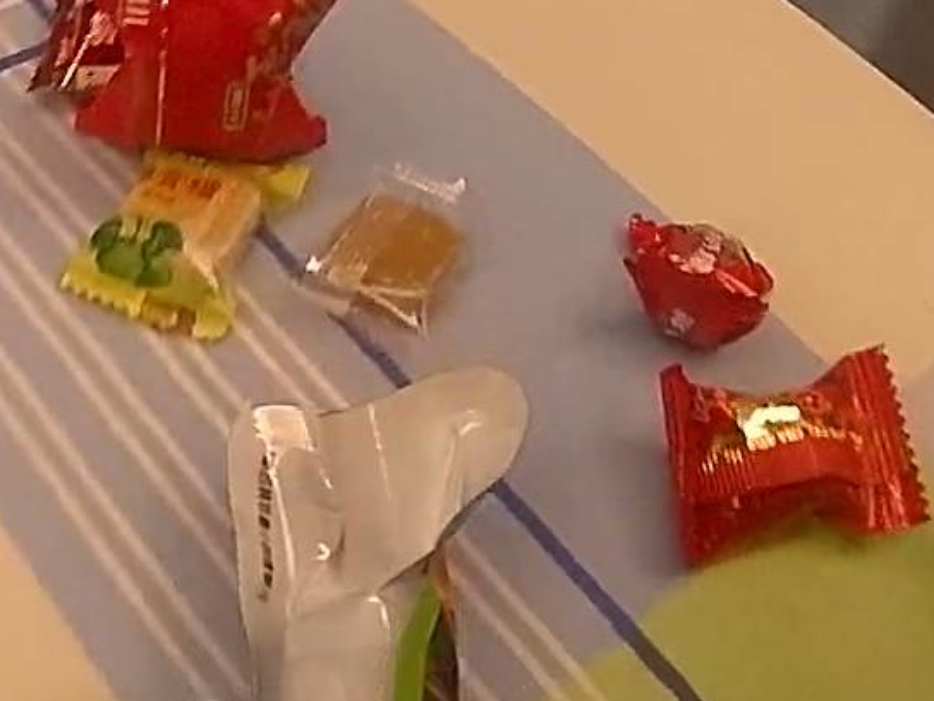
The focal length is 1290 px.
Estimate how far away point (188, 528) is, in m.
0.201
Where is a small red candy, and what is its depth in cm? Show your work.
Position in the image: (697, 280)
Endpoints: (687, 344), (703, 225)
Apparent size = sqrt((703 - 687)^2 + (344 - 225)^2) = 120 px
True size ≈ 2.2 cm
Depth = focal length * true size / apparent size = 1290 * 2.2 / 120 = 23.7 cm
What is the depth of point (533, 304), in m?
0.240
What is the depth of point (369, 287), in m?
0.227
